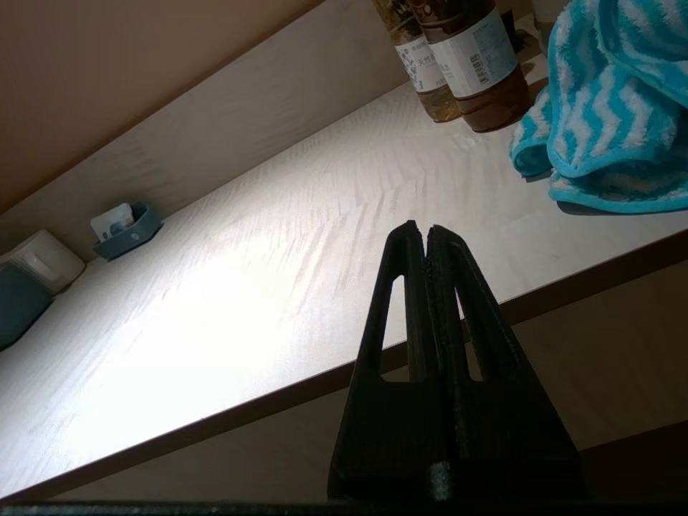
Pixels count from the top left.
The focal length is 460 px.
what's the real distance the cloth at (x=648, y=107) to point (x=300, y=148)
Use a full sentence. The distance from the cloth at (x=648, y=107) to point (x=300, y=148) is 56.0 centimetres.
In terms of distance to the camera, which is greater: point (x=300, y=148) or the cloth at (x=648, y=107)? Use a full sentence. Out of point (x=300, y=148) and the cloth at (x=648, y=107), the one further from the camera is point (x=300, y=148).
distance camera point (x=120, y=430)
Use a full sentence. The camera is separated from point (x=120, y=430) by 38.8 centimetres.
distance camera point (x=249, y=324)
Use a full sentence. Point (x=249, y=324) sits 40.0 centimetres from the camera.
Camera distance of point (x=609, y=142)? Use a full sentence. The estimated depth of point (x=609, y=142) from the camera is 24.2 centimetres.
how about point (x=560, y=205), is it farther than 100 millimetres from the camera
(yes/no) yes
